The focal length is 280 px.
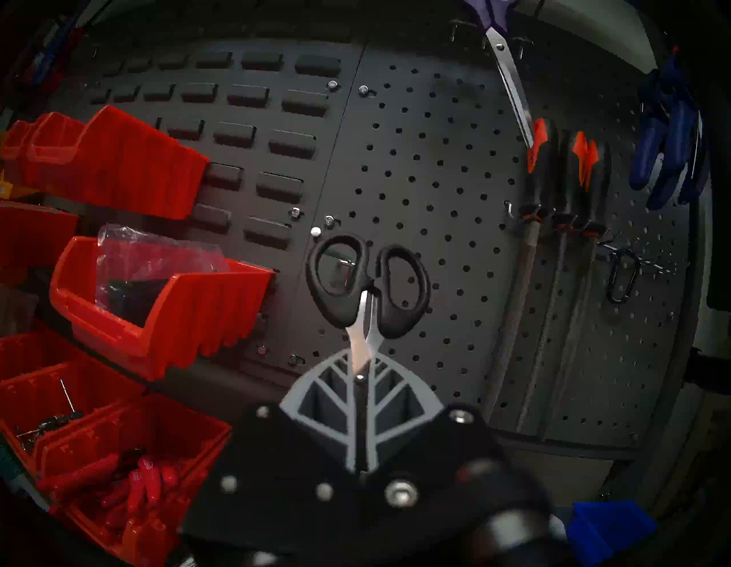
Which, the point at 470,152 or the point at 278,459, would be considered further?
the point at 470,152

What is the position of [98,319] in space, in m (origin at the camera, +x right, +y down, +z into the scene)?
(-0.157, 0.023, 0.141)

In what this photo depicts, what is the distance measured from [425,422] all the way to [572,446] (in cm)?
32.8

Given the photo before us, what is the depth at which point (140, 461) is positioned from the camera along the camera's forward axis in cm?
18.6

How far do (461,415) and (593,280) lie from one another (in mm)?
289

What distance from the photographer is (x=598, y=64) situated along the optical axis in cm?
26.1

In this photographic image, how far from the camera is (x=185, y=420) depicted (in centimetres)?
27.0

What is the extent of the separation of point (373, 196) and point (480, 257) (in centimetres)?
12.6

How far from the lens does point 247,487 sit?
52 millimetres

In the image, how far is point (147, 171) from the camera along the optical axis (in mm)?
221

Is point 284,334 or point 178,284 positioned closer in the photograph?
point 178,284

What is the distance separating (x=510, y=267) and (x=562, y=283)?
5.8 cm

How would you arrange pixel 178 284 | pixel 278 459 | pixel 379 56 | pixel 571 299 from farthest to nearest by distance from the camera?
1. pixel 379 56
2. pixel 571 299
3. pixel 178 284
4. pixel 278 459

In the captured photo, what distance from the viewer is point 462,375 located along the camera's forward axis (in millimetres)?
277

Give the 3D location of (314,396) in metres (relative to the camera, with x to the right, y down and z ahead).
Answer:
(-0.016, 0.039, 0.093)

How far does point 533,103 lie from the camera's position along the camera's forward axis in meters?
0.271

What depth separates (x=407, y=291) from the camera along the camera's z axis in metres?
0.282
